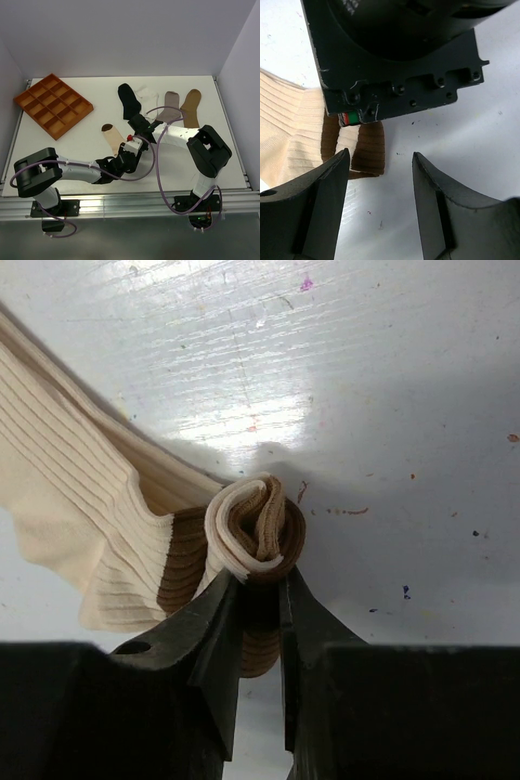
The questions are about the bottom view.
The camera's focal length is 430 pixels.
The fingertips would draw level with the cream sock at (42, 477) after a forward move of 0.035 m.
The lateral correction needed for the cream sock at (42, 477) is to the left.
